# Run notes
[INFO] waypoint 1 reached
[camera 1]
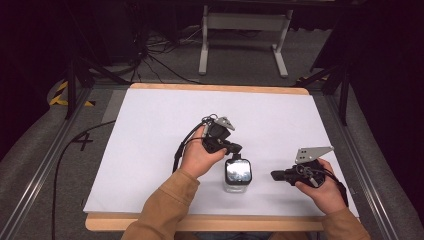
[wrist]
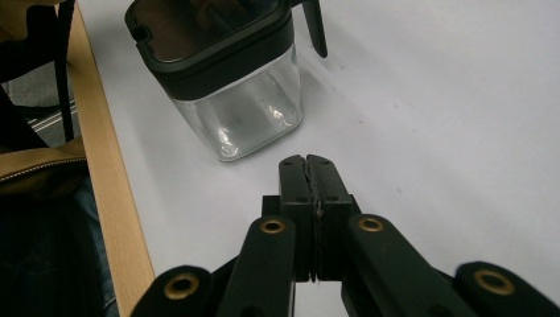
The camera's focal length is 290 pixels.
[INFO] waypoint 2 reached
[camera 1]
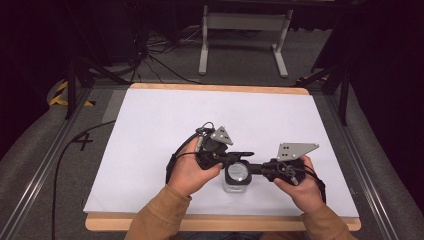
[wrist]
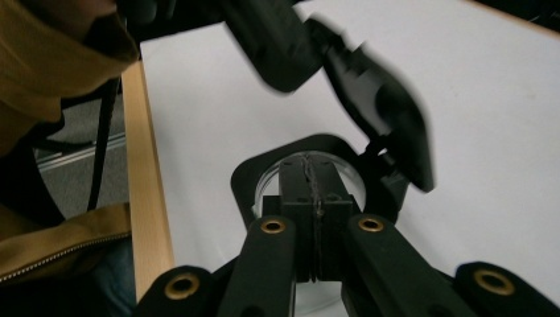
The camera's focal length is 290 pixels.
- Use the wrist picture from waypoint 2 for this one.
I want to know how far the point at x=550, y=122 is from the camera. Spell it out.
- twenty-seven centimetres
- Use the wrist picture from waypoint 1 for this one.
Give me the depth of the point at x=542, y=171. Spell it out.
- sixteen centimetres
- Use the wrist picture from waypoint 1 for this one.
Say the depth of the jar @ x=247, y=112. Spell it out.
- sixteen centimetres
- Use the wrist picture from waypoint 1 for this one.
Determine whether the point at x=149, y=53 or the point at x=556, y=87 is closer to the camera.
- the point at x=149, y=53
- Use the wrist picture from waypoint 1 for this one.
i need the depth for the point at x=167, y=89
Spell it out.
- thirteen centimetres
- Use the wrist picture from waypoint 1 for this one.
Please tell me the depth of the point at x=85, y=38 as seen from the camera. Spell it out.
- thirty centimetres
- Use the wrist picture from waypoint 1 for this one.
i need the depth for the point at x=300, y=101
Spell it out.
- eighteen centimetres
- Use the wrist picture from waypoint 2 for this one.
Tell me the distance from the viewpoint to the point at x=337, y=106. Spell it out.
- thirty-one centimetres
